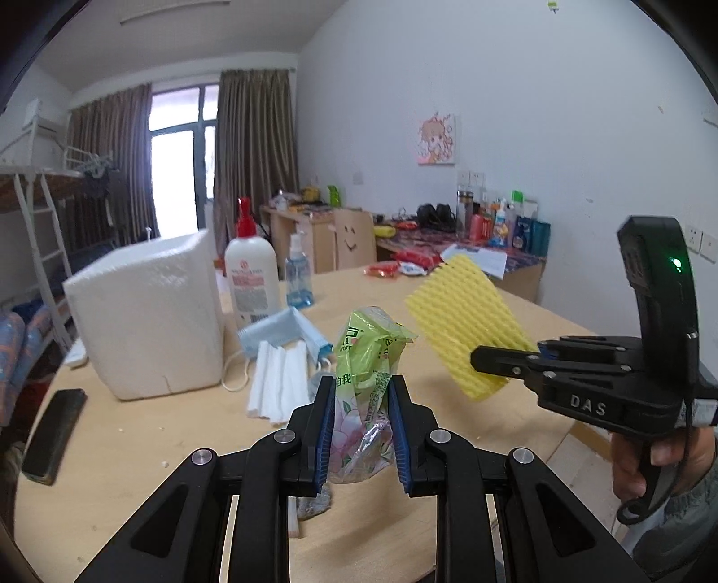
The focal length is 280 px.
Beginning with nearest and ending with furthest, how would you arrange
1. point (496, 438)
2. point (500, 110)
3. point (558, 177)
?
point (496, 438)
point (558, 177)
point (500, 110)

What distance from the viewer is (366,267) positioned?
691 mm

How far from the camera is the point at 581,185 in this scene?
0.734m

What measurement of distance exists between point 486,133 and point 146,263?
55.77 inches

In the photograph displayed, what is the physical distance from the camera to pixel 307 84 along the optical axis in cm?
249.0

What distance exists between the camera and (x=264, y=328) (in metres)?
0.342

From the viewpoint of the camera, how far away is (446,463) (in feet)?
0.219

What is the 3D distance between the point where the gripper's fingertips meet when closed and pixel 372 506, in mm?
119

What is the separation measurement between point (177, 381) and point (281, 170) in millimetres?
3624

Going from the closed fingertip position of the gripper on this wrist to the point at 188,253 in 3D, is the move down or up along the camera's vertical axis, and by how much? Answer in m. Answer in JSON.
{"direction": "up", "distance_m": 0.090}

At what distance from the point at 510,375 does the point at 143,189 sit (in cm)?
390.8

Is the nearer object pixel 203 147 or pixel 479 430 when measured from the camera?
pixel 479 430

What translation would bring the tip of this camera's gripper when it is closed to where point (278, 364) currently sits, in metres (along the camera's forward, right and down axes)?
(0.178, -0.097, 0.027)

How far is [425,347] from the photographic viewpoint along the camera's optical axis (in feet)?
1.215

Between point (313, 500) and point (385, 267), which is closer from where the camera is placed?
point (313, 500)

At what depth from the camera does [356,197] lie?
219.9 centimetres

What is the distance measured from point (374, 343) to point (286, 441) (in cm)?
4.9

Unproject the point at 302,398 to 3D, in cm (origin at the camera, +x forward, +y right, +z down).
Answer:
(26.6, -6.0, 8.7)

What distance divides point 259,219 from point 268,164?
0.750 metres

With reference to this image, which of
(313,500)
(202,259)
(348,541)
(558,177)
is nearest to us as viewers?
(348,541)

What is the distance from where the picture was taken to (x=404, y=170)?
5.267 feet

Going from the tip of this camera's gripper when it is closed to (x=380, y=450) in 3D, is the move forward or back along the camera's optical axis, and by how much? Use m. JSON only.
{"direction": "back", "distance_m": 0.027}

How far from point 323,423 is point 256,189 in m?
3.725

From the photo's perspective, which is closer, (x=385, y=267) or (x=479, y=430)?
(x=479, y=430)

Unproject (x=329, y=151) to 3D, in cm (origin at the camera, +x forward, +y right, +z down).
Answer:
(242.6, -31.7, -160.9)

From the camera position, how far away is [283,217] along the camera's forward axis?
7.937 feet

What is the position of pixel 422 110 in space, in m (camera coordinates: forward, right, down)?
(1.309, 0.366, -1.214)
